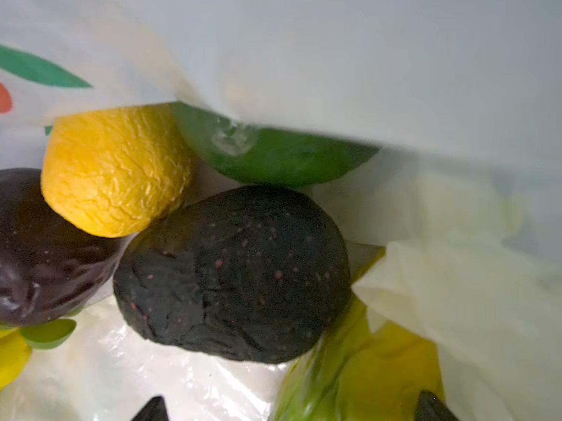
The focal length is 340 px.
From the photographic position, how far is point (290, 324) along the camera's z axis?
0.101 meters

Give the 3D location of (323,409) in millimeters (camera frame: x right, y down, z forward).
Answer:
(13, 56, 101)

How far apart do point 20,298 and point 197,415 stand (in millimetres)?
92

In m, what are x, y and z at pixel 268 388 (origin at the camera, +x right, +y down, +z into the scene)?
(-0.006, 0.077, 0.153)

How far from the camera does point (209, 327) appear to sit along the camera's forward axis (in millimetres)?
100

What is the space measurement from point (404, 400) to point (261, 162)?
0.080 m

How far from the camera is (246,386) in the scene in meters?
0.156

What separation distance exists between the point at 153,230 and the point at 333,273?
0.062 meters

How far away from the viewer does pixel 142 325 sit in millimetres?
107

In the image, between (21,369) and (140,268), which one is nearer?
(140,268)

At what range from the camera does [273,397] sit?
15.3cm

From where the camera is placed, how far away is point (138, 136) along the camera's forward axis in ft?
0.380

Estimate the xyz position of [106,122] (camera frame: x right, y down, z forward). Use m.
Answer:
(-0.058, -0.027, 0.114)

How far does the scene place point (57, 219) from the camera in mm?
132

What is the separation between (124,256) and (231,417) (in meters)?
0.094

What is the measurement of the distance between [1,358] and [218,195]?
0.467 feet

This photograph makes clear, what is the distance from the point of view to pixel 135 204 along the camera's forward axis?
11.8 centimetres

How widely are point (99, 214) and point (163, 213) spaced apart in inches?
0.82

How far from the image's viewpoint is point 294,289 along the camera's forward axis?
0.102 meters

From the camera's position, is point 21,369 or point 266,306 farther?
point 21,369
